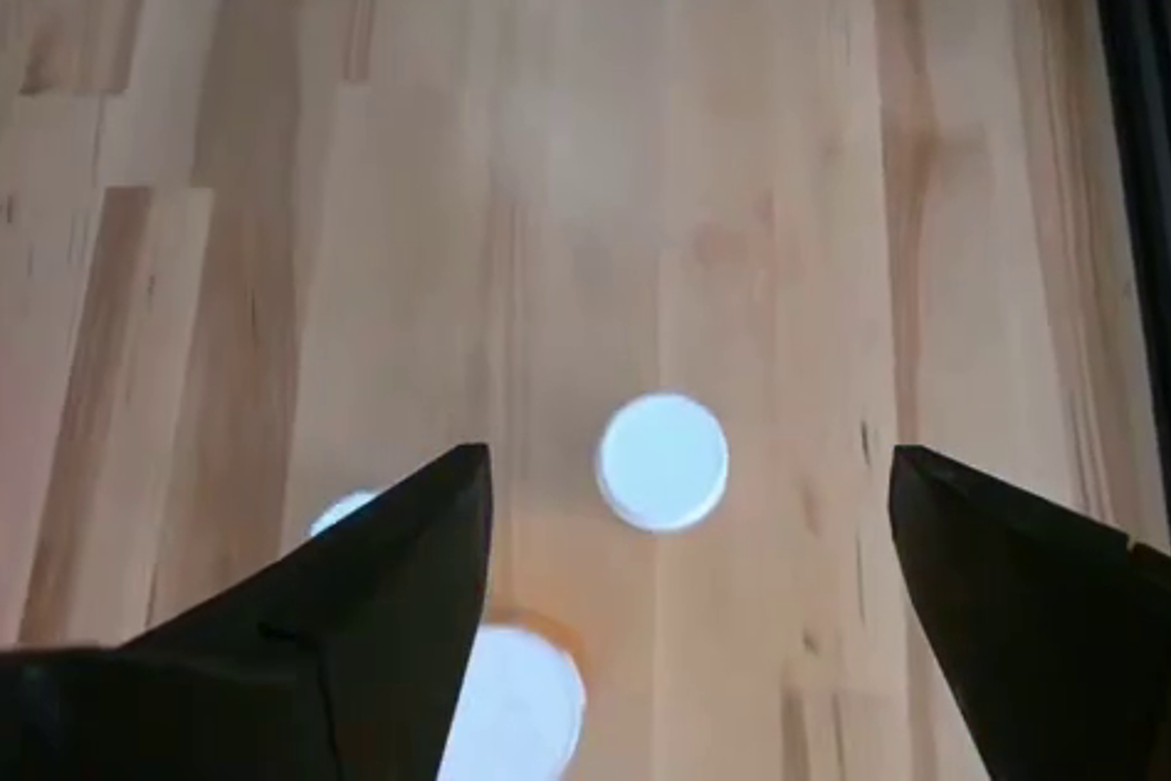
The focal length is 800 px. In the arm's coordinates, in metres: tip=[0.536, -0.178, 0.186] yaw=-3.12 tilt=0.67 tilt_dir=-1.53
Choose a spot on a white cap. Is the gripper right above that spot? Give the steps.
White cap: at (665, 446)
Spot straight below the gripper: (672, 533)
Offset right in the image ≈ -0.002 m
Offset up in the image ≈ 0.023 m
Image right, in the arm's axes = (cos(yaw), sin(yaw)) = (cos(-3.12), sin(-3.12)) = (-1.000, -0.022)
Image up, in the arm's axes = (-sin(yaw), cos(yaw)) = (0.022, -1.000)
Move = offset right × image right + offset up × image up = -0.002 × (-1.000, -0.022) + 0.023 × (0.022, -1.000) = (0.003, -0.023) m
Goal = tip + move = (0.536, -0.178) + (0.003, -0.023) = (0.539, -0.201) m
Distance to move = √(0.003² + (-0.023)²) = 0.023 m
Lined up (within 0.02 m)? 0.023 ≥ 0.02, so no
